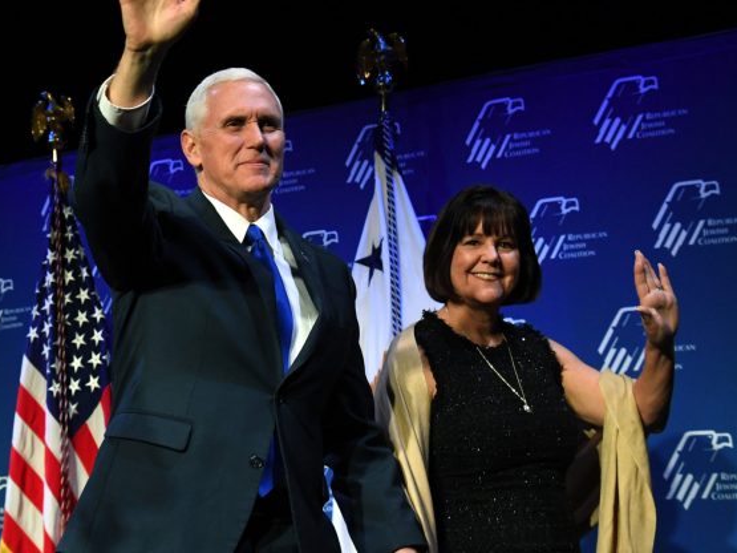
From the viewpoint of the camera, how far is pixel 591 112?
14.0ft

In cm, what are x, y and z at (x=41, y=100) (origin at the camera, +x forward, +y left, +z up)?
(448, 121, 65)

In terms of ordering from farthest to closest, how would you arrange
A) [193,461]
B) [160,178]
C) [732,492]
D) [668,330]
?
[160,178], [732,492], [668,330], [193,461]

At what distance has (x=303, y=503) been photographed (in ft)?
6.66

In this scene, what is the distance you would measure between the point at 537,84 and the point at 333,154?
2.84 ft

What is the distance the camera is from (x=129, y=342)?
206cm

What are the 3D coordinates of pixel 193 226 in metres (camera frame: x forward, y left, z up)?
(2.11, 0.30, 0.09)

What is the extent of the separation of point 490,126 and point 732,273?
1032 millimetres

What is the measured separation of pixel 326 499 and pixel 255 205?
552 millimetres

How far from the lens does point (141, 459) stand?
76.4 inches

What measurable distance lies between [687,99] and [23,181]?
2.97 meters

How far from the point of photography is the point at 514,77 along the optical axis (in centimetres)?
441

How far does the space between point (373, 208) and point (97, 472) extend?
237 cm

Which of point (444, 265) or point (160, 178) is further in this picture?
point (160, 178)

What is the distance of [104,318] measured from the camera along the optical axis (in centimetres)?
450

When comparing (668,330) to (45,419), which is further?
(45,419)

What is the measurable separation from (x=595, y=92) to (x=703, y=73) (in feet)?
1.25

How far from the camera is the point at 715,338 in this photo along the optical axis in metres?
3.93

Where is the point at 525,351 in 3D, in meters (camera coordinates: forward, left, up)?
(3.03, -0.39, -0.19)

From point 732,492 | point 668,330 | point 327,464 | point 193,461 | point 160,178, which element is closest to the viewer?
point 193,461

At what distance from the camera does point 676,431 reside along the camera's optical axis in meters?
3.92

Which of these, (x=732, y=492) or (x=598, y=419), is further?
(x=732, y=492)

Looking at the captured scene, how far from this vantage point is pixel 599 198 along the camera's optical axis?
420cm
